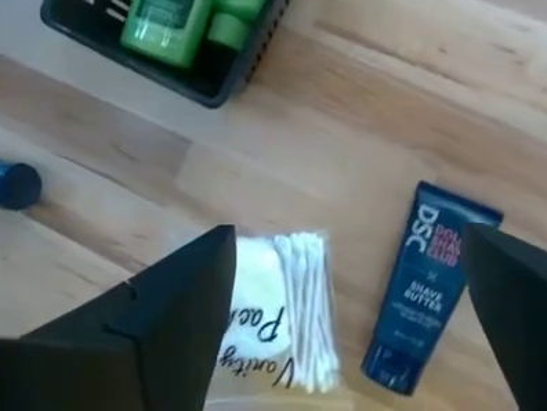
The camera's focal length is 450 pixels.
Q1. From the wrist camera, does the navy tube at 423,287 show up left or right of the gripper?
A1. Right!

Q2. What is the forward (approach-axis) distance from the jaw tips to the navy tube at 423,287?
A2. Approximately 9.1cm.

